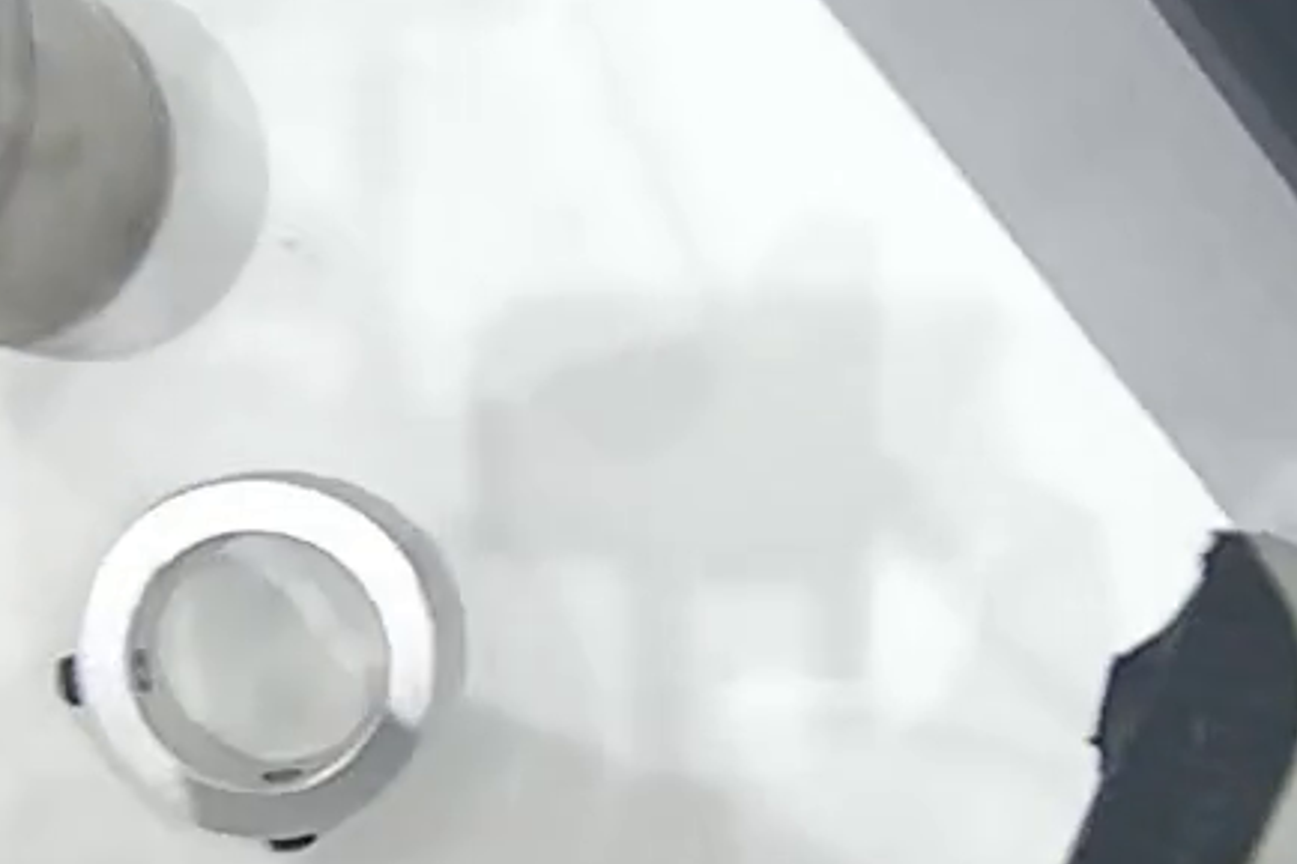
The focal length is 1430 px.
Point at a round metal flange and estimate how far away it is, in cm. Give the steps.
Position in the image: (282, 796)
Opposite edges: (161, 802), (366, 493)
Apparent size = sqrt((366 - 161)^2 + (802 - 493)^2) = 371 px
True size ≈ 5.1 cm
Depth = focal length * true size / apparent size = 1430 * 5.1 / 371 = 19.7 cm
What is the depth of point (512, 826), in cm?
20.6
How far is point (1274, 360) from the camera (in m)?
0.728
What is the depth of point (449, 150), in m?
0.192
